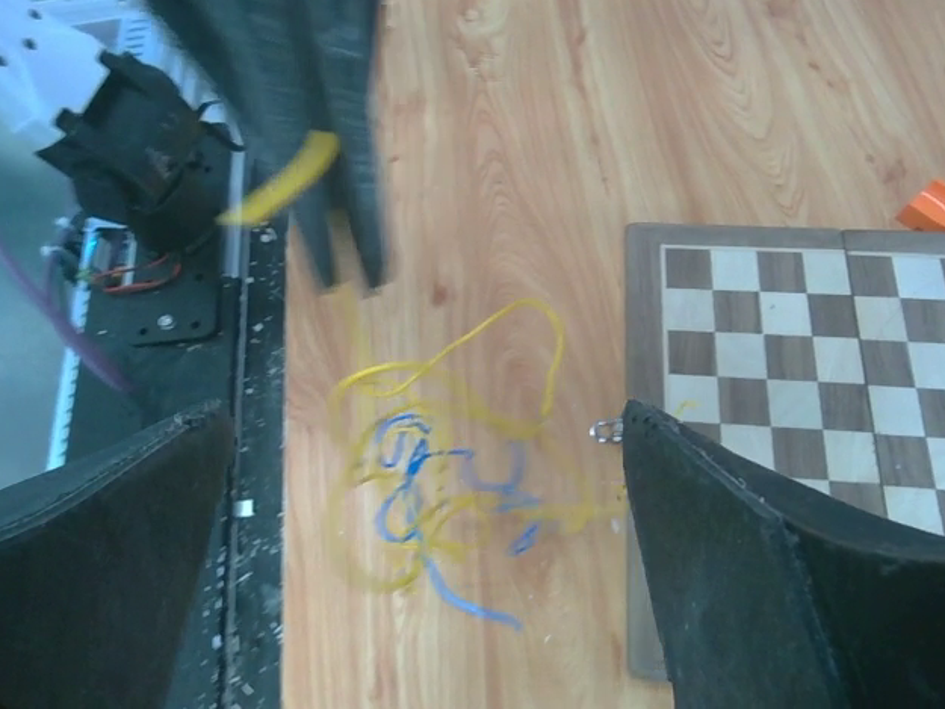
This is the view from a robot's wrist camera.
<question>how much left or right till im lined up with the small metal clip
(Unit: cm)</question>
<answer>11.0 right</answer>
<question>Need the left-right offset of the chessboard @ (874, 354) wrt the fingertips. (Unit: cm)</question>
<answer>27.3 right</answer>
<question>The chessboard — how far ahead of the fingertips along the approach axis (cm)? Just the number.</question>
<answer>17.1</answer>
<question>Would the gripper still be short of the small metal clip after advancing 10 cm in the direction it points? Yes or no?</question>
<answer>yes</answer>
